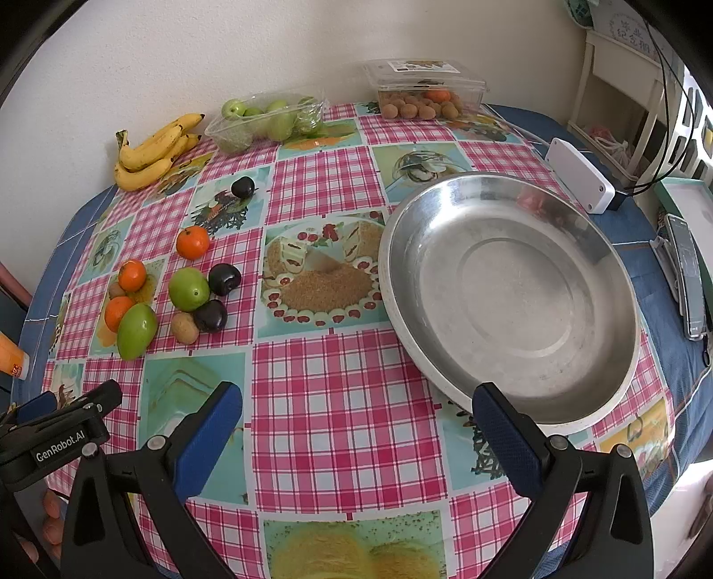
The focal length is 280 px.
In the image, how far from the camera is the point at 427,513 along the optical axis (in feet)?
0.424

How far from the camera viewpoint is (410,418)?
0.533 ft

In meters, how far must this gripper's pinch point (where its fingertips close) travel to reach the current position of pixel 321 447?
0.065

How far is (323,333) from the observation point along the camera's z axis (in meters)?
0.198

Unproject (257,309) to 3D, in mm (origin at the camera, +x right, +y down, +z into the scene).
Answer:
(-80, 3, 214)

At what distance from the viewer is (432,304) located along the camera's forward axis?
0.659ft

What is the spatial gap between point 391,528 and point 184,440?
0.137m

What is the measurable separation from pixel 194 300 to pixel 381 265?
0.148m

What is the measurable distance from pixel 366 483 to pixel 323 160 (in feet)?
1.115

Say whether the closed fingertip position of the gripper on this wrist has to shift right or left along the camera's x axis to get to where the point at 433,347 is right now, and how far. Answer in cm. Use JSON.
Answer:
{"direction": "right", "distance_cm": 5.3}

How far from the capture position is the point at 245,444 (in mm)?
161

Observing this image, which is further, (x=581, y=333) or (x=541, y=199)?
(x=541, y=199)

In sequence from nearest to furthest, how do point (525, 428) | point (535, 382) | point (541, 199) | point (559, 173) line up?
point (525, 428), point (535, 382), point (541, 199), point (559, 173)

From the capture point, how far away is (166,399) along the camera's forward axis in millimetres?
180

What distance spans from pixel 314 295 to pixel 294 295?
17mm

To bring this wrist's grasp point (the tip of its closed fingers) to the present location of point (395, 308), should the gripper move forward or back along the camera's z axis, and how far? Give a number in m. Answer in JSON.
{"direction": "forward", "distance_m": 0.036}

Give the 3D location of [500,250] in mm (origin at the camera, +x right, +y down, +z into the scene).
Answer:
(131, -50, 218)

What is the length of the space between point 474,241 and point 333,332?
14.9 cm

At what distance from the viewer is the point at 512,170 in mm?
276

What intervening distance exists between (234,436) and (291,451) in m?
0.044

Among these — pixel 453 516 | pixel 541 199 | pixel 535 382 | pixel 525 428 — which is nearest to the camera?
pixel 525 428

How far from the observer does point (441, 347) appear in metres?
0.184

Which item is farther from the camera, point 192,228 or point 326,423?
point 192,228

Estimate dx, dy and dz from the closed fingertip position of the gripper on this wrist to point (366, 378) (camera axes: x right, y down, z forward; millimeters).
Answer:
(6, 12, 50)

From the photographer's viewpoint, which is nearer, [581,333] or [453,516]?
[453,516]

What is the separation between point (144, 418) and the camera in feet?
0.564

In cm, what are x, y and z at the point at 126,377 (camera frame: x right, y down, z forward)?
(-22.5, 7.0, 19.2)
